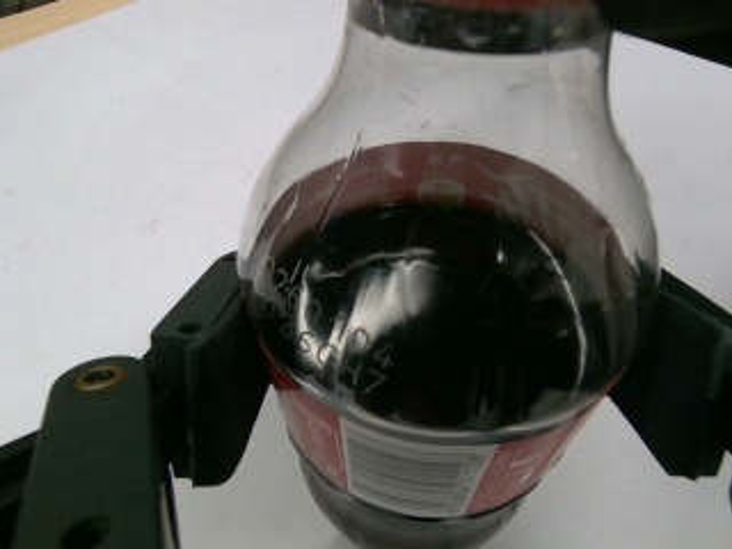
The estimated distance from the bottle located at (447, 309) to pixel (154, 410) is 4 cm.
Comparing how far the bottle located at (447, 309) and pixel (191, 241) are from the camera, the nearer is the bottle located at (447, 309).
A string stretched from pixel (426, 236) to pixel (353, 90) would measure 2 cm.
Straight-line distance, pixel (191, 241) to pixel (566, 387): 21 cm.
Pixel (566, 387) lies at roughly 7 cm from the camera.
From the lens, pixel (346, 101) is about 7 cm away.
